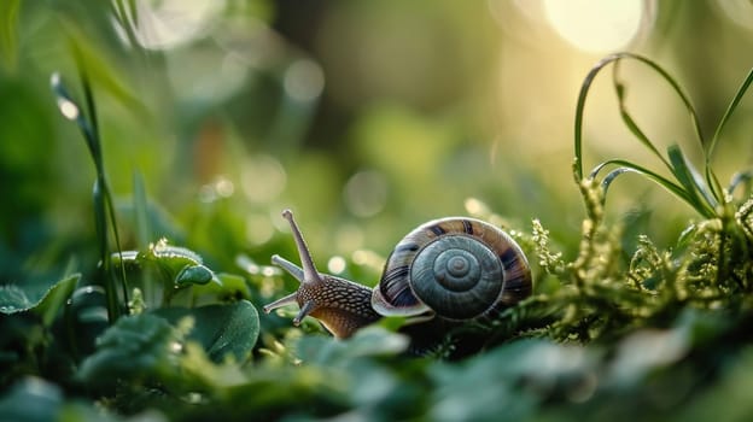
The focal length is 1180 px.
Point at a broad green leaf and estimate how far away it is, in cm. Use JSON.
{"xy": [133, 351], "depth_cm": 21.1}
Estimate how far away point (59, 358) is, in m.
0.257
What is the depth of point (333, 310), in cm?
27.6
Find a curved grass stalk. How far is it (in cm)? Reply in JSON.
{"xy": [99, 185], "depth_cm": 24.7}
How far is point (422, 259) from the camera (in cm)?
26.8
